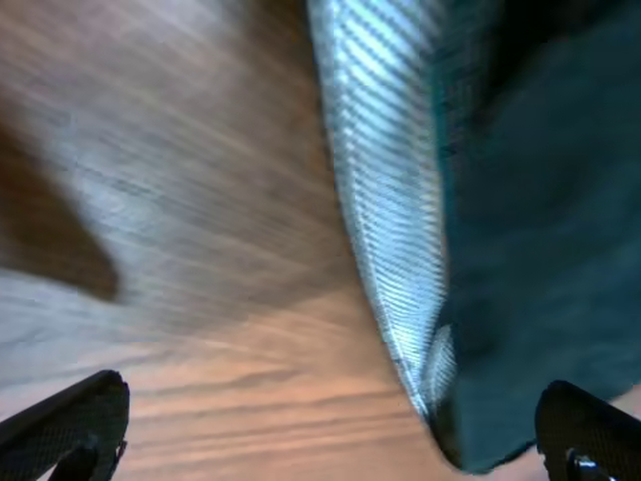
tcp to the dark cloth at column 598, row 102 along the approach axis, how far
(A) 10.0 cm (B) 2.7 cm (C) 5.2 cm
(C)

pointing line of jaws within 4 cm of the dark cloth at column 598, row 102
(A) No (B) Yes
(A)

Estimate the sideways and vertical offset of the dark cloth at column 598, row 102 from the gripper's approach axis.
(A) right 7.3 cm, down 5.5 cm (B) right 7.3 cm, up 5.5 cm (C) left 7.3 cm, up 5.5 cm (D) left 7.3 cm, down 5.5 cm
(B)

